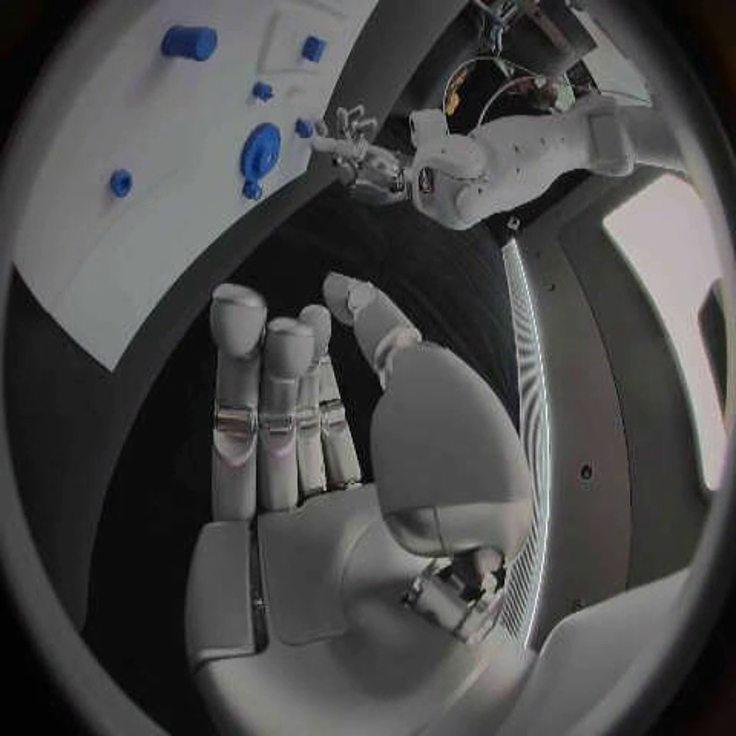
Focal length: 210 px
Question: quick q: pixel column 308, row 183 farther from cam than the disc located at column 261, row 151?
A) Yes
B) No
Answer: A

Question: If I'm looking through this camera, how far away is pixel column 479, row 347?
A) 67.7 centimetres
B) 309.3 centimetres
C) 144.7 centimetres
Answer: C

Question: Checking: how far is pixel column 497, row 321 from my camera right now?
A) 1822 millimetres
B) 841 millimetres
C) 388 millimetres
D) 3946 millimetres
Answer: A

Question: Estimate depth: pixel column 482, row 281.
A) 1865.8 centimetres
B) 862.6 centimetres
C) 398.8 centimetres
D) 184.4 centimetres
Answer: D

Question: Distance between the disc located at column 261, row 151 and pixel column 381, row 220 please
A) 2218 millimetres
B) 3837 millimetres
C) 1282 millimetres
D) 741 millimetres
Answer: C

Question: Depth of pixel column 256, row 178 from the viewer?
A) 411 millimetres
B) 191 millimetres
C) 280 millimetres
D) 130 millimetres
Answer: B

